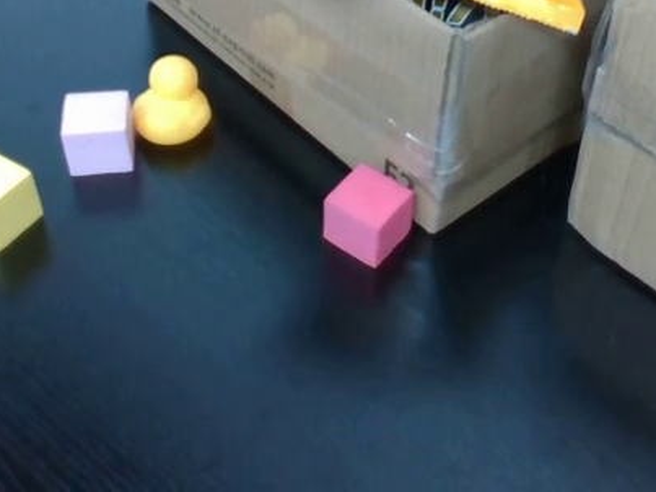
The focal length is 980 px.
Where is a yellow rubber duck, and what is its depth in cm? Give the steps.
Location: (171, 109)
Opposite edges: (153, 64), (181, 142)
Span in pixels = sqrt((181 - 153)^2 + (142 - 64)^2) = 83 px
True span: about 5.1 cm
Distance from the camera = focal length * true span / span in pixels = 980 * 5.1 / 83 = 60.2 cm
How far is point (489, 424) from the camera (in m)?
0.492
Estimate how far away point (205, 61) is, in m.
0.681
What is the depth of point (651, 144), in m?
0.498
